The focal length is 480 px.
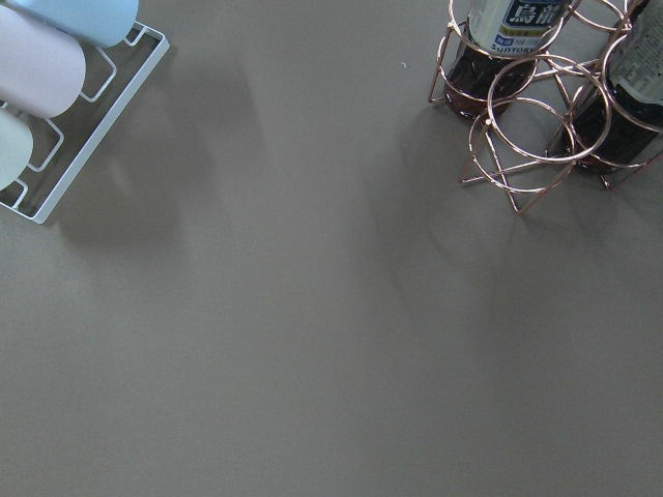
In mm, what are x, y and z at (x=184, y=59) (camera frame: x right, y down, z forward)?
(-154, -201, 504)

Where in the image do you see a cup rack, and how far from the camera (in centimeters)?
[62, 124], 48.5 centimeters

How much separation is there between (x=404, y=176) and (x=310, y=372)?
20.1 cm

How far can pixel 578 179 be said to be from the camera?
0.45 m

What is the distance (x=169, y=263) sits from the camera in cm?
44.5

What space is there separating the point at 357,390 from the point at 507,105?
0.30m

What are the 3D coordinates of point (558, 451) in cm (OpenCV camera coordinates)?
(18.4, 16.3, 38.9)

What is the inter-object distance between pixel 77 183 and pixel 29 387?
7.60 inches

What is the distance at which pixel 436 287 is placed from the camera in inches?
16.92

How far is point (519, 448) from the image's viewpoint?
39.1 centimetres

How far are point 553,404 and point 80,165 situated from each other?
48.6 cm

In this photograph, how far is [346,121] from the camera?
47.7 centimetres

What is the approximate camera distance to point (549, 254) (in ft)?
1.42

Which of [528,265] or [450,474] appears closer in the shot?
[450,474]

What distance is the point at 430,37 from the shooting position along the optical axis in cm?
49.9

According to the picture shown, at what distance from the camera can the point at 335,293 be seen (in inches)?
17.00

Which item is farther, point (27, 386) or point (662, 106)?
point (27, 386)

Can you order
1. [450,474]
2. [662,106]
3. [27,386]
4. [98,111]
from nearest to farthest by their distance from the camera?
[662,106] < [450,474] < [27,386] < [98,111]
